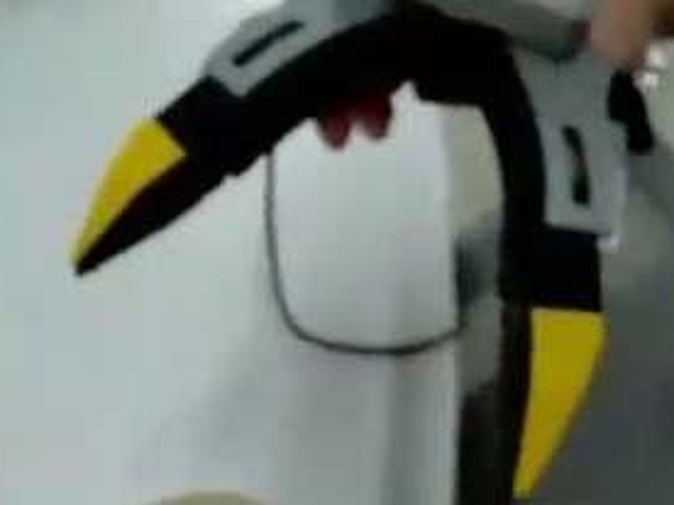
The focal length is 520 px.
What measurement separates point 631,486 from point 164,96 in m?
0.419

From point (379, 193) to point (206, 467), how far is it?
0.224 meters

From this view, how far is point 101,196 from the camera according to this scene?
0.142m

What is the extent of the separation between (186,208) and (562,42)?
0.409 ft

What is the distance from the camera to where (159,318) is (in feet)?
0.902

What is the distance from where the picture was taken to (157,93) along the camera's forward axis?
39.4 centimetres

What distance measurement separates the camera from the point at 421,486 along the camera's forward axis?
25.2 centimetres

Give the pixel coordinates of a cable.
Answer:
[362, 350]

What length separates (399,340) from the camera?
303mm

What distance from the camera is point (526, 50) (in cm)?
14.7

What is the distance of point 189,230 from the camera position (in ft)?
1.037

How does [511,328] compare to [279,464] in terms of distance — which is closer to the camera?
[511,328]

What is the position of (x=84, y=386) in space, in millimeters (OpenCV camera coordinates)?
(-130, 68, 240)

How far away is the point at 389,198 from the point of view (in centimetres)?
37.4

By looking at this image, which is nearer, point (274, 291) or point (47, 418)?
point (47, 418)

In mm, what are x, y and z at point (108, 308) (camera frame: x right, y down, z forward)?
(-127, 30, 270)

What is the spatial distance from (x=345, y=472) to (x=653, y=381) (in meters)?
0.176

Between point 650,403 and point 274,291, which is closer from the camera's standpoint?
point 650,403
